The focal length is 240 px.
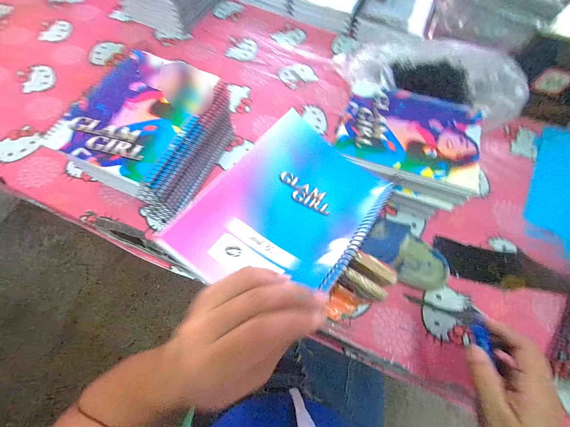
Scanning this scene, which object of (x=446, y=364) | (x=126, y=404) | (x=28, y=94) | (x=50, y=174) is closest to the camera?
(x=126, y=404)

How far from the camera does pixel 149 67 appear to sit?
36.8 centimetres

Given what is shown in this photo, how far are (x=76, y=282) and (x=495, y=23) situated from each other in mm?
1957

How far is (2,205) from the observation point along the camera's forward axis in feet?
3.975

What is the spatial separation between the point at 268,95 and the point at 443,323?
515 mm

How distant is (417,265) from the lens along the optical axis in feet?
1.210

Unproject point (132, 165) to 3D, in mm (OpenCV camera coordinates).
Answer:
(-186, -58, 296)

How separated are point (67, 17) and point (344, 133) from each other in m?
0.762

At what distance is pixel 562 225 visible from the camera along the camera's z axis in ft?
1.557

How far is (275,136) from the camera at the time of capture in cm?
26.4

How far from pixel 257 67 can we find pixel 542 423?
671 mm

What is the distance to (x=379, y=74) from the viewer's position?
463 mm

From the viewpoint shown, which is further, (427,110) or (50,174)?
(50,174)

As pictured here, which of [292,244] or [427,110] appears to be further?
[427,110]

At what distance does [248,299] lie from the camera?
14.6 centimetres

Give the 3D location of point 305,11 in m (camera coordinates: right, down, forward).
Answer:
(0.051, -0.507, 0.610)

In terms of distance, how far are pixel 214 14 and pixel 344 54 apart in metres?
0.351

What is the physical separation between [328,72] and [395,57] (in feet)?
0.475

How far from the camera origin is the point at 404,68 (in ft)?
1.690

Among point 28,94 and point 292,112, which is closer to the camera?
point 292,112

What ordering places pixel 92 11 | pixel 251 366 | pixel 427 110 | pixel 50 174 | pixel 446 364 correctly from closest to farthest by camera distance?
1. pixel 251 366
2. pixel 446 364
3. pixel 427 110
4. pixel 50 174
5. pixel 92 11

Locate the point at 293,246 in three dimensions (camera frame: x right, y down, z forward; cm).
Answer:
(0.8, 3.1, 22.5)

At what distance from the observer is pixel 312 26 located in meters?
0.611
